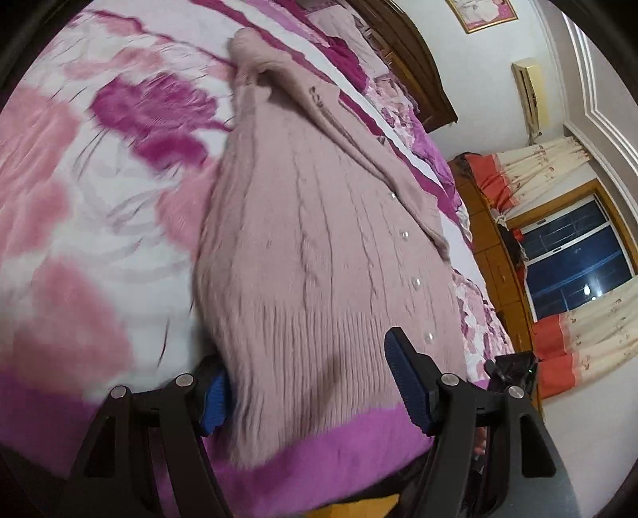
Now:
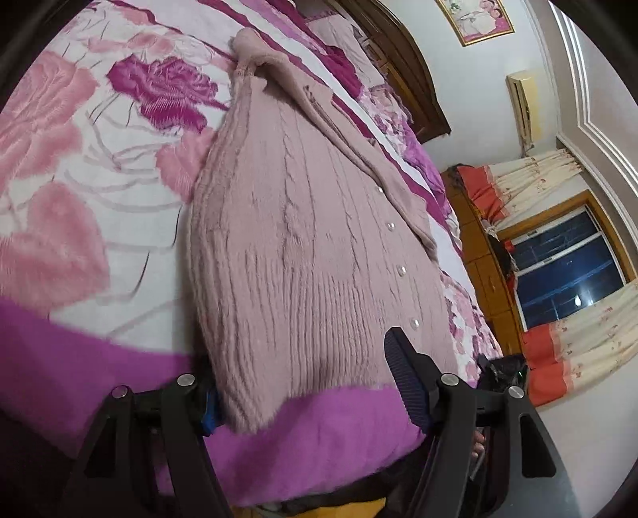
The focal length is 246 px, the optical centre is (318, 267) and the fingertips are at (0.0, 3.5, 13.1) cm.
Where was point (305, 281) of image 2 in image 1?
[325, 326]
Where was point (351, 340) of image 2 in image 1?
[370, 370]
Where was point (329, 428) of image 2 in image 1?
[349, 450]
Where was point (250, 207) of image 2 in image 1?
[263, 253]
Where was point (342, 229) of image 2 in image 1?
[358, 253]
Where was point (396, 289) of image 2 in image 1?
[411, 306]
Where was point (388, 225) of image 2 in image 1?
[403, 235]
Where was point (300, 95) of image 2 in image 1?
[307, 101]
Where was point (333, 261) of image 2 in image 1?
[351, 293]
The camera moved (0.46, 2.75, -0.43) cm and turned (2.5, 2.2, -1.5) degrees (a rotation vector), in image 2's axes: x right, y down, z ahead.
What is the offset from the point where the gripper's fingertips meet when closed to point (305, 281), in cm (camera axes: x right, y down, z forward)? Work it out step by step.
Same point in image 1: (325, 326)
Lens distortion: small
Without the rotation = (325, 326) rotated by (-2.5, -2.2, 1.5) degrees = (314, 338)
Shift in y = 338 - 281 = 57 px
Pixels from centre = 338 - 267 = 71 px
Depth = (focal length * move down - pixels from centre * move ahead) / shift = (246 * 2.75 - 71 * (-0.43)) / 57 = (676.5 - (-30.53)) / 57 = 707.03 / 57 = 12.4 cm
Right of the camera = (x - centre x) * depth / focal length = (305 - 318) * 12.4 / 246 = -0.7 cm
Down from the camera = (y - centre y) * depth / focal length = (281 - 267) * 12.4 / 246 = 0.7 cm
Offset = (right, down, depth) - fingertips = (-0.7, 0.7, 12.4) - (0.0, 3.5, 13.1) = (-0.7, -2.8, -0.7) cm
If I closed now, would that point be between the fingertips? no
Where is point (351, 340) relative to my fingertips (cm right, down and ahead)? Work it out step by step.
Same point in image 1: (370, 370)
Lens distortion: too large to triangulate
Estimated depth: about 15.0 cm
Right of the camera: about 2.1 cm
Down from the camera: about 4.6 cm
Offset = (right, down, depth) - fingertips = (2.1, 4.6, 15.0) - (0.0, 3.5, 13.1) = (2.1, 1.1, 1.9) cm
If I closed now, would that point be between the fingertips? no
